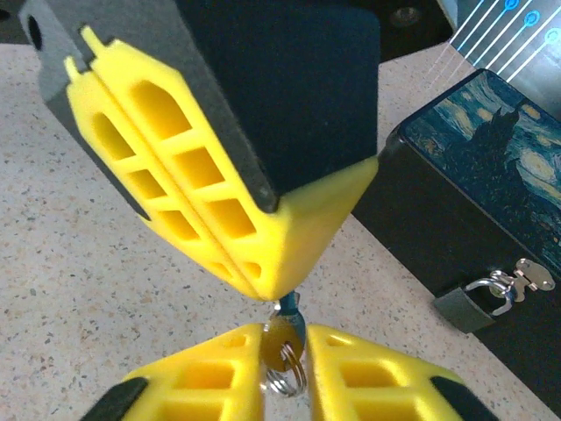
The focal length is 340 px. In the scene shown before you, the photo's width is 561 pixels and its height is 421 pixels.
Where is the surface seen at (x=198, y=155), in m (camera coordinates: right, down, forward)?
(-0.015, -0.010, 0.061)

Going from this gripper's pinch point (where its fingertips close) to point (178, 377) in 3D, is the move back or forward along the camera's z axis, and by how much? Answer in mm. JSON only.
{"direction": "back", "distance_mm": 26}

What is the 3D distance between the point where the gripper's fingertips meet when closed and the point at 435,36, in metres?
0.114

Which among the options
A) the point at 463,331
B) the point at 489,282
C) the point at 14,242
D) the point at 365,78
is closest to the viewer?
the point at 365,78

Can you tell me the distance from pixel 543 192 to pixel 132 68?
27.4 centimetres

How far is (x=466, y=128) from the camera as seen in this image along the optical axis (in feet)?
0.816

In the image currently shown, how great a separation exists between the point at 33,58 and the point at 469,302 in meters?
0.379

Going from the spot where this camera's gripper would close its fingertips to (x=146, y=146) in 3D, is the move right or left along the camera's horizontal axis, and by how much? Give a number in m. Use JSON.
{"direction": "left", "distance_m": 0.026}

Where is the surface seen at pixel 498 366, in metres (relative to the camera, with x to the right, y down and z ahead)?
(0.159, 0.112, 0.250)

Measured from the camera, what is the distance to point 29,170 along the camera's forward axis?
22.4 centimetres

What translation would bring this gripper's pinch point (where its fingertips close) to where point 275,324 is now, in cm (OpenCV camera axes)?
(-0.3, -0.4, 0.3)

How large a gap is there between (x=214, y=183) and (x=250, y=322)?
0.168 m

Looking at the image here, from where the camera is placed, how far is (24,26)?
62 millimetres

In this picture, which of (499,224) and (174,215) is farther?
(499,224)

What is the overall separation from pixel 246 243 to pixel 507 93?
334 mm

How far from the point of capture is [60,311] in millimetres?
186

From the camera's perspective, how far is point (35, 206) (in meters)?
0.213

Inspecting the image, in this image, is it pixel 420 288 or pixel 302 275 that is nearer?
pixel 302 275

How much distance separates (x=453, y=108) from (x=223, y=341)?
0.255 m

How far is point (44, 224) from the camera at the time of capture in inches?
8.20

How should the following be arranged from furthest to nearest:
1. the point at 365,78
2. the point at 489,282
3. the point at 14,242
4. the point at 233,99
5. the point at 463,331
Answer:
the point at 463,331 > the point at 489,282 > the point at 14,242 > the point at 365,78 > the point at 233,99

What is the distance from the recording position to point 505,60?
1.595ft

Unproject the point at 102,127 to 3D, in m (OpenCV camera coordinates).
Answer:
(-0.035, -0.017, 0.067)

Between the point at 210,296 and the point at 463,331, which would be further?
the point at 463,331

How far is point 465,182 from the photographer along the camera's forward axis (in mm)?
213

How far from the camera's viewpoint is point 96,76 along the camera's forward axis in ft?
0.185
